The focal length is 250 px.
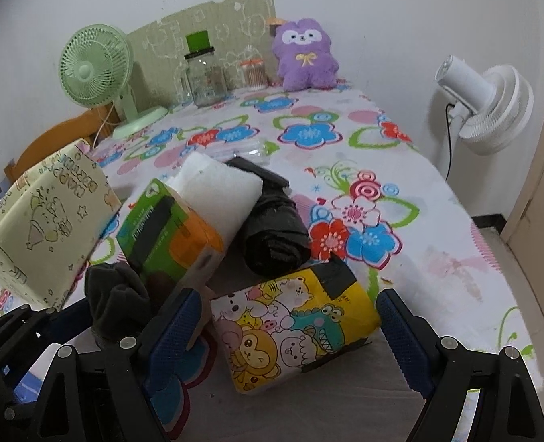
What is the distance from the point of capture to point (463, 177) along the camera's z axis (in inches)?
30.09

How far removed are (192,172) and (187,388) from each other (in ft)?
0.464

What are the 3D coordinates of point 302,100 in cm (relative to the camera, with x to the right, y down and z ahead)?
(5.4, -22.6, 42.4)

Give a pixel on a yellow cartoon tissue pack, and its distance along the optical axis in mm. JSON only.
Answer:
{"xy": [290, 327], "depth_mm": 102}

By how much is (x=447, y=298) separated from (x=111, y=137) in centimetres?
80.2

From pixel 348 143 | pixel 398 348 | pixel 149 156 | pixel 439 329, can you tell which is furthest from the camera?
pixel 149 156

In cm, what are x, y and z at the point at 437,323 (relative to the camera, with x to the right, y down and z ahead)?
(9.1, 5.7, 10.6)

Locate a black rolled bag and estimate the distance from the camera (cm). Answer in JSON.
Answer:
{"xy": [273, 230], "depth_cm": 14.0}

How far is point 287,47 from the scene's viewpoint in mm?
457

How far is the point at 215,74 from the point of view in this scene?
0.485 meters

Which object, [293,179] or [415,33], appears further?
[415,33]

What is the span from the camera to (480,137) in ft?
1.352

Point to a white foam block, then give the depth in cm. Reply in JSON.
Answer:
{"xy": [222, 186], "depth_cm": 15.0}

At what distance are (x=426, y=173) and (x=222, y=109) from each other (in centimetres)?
41.3

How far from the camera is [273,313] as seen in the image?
0.361ft

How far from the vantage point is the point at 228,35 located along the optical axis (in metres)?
0.518

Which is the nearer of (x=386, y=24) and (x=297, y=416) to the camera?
(x=297, y=416)

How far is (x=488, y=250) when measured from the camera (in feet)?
0.420

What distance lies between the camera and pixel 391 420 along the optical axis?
0.076m

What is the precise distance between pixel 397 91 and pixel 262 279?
70.9 cm
